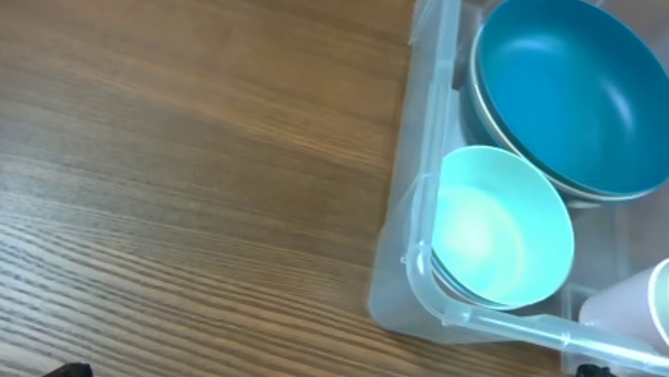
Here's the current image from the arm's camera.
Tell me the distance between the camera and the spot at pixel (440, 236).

From the viewpoint of this photo, the spot at pixel (440, 236) is 38.1 cm away.

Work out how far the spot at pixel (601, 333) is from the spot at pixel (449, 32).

The distance from the spot at pixel (601, 333) to the spot at pixel (449, 32) is 20.8 cm.

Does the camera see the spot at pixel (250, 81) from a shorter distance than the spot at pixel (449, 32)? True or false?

False.

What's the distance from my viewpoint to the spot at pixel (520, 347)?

From where the picture was taken, the spot at pixel (520, 347) is about 38.2 cm away.

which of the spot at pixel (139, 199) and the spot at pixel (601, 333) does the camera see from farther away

Between the spot at pixel (139, 199) and the spot at pixel (601, 333), the object deeper in the scene is the spot at pixel (139, 199).

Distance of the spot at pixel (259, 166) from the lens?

The spot at pixel (259, 166) has a depth from the camera of 39.1 cm.

